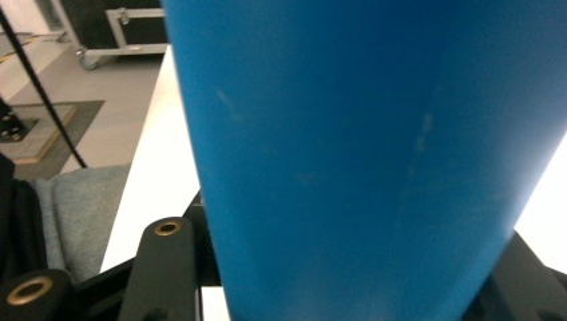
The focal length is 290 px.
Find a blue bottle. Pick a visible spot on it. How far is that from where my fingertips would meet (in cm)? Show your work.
Where the fingertips would meet: pixel (305, 182), depth ≈ 11.2 cm
Blue bottle: pixel (373, 154), depth ≈ 4.1 cm
Ahead = object depth - fingertip depth = 4.1 - 11.2 = -7.1 cm
Right of the fingertips ≈ 0.4 cm
Down from the fingertips ≈ -0.9 cm
Total distance = √(ahead² + right² + down²) = √((-7.1)² + 0.4² + (-0.9)²) = 7.2 cm
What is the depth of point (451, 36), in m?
0.033
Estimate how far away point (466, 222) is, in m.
0.050
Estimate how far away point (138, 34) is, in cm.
157.3
